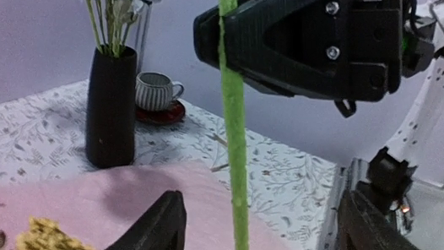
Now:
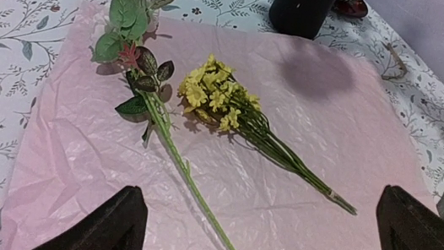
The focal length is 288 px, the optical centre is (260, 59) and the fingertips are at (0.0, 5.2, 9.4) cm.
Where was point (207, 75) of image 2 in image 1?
[31, 236]
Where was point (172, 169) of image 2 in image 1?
out of view
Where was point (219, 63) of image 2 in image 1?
[41, 221]
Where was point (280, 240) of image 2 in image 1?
out of view
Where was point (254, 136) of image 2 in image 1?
out of view
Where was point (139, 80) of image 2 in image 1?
out of view
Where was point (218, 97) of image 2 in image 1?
out of view
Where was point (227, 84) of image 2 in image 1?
[50, 239]
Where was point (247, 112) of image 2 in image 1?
out of view
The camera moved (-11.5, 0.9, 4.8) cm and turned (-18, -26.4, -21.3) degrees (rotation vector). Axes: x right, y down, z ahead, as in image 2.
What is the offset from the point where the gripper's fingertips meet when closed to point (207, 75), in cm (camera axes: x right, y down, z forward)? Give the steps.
In image 1: (31, 236)
Lens distortion: too large to triangulate
Depth by eye ≈ 29.2 cm
Right of the camera = (x - centre x) × depth / focal length = (207 - 260) × 29.2 / 288 = -5.4 cm
Down from the camera = (y - centre y) × depth / focal length = (75 - 59) × 29.2 / 288 = 1.6 cm
From the fingertips = (right, down, depth) - fingertips = (-5.4, 1.6, 29.2) - (0.0, 5.2, 9.4) = (-5.4, -3.6, 19.8) cm
Is that point where the fingertips would close? no
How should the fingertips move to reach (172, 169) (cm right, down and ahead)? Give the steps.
In image 1: out of view, so can't triangulate
Depth by eye ≈ 27.0 cm
Right of the camera ≈ -9.0 cm
Down from the camera ≈ 11.3 cm
From the fingertips = (right, down, depth) - fingertips = (-9.0, 11.3, 27.0) - (0.0, 5.2, 9.4) = (-9.0, 6.1, 17.6) cm
Is that point where the fingertips would close? no
